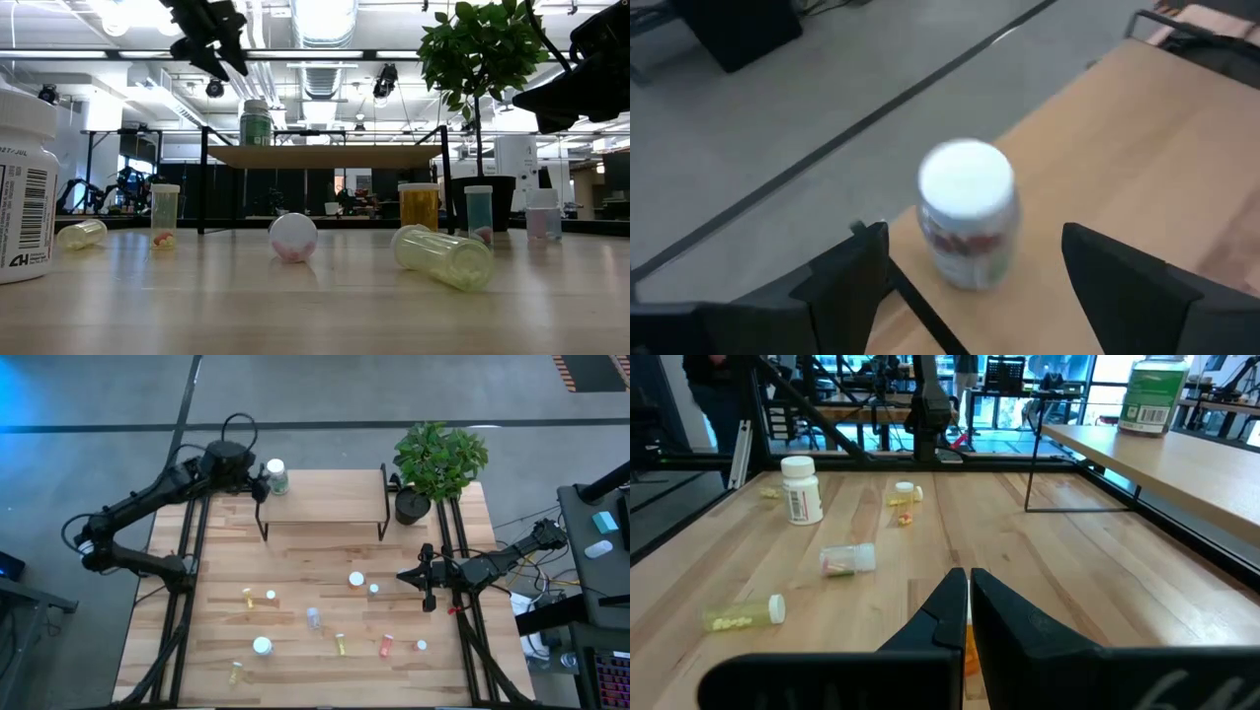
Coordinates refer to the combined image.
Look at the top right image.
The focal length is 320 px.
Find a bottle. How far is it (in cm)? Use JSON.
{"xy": [968, 213], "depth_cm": 15.6}
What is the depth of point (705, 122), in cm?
183.0
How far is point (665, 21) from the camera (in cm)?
207.9
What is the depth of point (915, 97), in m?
1.769
